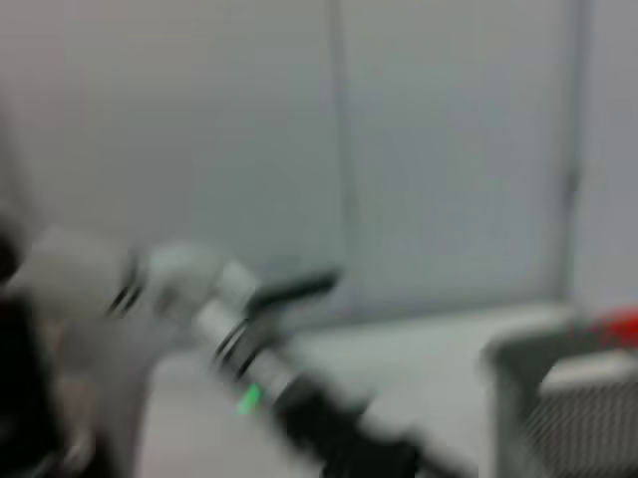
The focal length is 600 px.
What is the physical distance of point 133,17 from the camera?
68.7 centimetres

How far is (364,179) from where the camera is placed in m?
0.81

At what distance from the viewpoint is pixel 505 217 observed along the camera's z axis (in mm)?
868

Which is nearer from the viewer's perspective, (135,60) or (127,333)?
(135,60)

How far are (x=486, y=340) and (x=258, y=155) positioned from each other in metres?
0.40

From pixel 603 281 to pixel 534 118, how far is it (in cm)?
23.8

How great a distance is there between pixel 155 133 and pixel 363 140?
0.26 m

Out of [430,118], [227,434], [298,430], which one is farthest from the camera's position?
[430,118]

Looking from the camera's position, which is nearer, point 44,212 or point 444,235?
point 44,212

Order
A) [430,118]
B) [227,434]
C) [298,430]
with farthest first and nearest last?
[430,118]
[227,434]
[298,430]

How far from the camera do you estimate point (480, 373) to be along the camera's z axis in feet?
2.48

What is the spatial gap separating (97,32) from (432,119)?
417 millimetres

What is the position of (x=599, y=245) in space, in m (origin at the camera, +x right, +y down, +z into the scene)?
(0.364, 0.005, 0.806)

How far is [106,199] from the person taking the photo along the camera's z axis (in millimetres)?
759

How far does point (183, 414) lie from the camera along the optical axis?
0.73 metres

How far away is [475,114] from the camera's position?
0.80m

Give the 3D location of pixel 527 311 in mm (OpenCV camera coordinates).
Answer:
(303, 104, 906)

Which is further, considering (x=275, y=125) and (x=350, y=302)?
(x=350, y=302)

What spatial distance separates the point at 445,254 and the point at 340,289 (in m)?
0.16

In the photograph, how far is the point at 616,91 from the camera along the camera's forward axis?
71.9 cm

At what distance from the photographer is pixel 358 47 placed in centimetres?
73.8

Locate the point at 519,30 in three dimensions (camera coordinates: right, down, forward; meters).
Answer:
(0.241, -0.262, 0.754)

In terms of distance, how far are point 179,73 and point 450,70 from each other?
0.33m
